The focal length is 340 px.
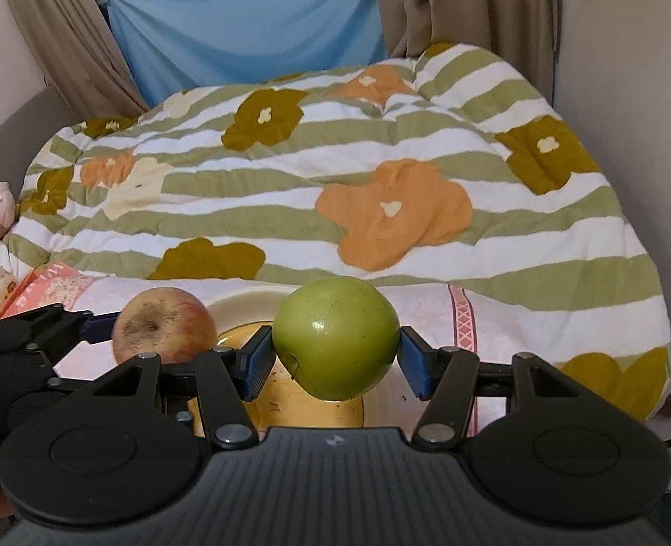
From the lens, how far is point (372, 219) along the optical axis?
58.9 cm

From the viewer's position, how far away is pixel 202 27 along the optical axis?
1079 mm

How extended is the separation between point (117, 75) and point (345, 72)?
3.350 feet

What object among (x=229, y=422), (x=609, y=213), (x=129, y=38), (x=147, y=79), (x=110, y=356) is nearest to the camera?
(x=229, y=422)

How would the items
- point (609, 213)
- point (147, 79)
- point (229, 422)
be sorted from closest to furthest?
1. point (229, 422)
2. point (609, 213)
3. point (147, 79)

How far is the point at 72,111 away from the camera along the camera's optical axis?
1195mm

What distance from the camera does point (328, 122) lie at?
71.2cm

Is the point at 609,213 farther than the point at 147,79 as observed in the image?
No

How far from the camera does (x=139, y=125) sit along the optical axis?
114.1 centimetres

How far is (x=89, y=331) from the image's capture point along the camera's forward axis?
182mm

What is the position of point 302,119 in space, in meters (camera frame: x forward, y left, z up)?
(0.746, 0.077, 0.356)

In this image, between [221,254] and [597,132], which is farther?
[597,132]

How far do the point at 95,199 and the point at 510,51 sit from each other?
1.48 m

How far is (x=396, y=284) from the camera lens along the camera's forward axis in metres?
0.52

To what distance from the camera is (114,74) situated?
1.10 m

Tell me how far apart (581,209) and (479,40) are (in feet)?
2.48

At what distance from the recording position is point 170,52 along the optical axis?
3.814 ft

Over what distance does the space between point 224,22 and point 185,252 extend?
3.455ft

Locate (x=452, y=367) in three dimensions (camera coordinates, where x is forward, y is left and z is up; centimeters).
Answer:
(8.7, -3.1, -2.6)

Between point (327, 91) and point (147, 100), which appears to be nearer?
point (327, 91)

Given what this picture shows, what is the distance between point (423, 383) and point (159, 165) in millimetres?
983

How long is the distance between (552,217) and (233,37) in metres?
1.32

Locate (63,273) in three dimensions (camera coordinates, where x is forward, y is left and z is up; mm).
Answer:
(426, 434, -9)
